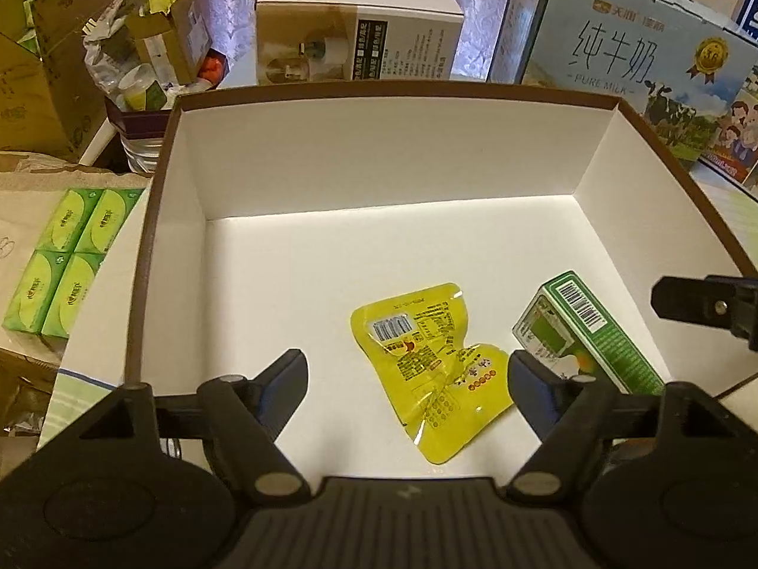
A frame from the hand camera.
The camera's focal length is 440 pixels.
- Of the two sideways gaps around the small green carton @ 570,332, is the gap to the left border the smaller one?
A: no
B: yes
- A
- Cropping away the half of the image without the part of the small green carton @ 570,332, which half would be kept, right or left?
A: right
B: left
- A
